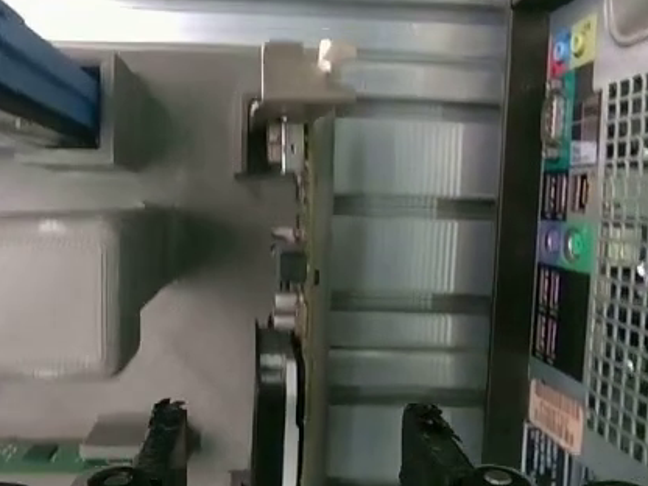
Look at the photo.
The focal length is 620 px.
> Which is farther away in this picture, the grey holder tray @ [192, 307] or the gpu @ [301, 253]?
the grey holder tray
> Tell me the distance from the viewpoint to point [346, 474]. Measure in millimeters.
262 mm
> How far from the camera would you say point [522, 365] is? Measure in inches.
9.8 in
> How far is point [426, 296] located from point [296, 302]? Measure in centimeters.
9.9 cm
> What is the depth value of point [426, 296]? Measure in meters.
0.260 m
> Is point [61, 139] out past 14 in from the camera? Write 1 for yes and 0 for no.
0
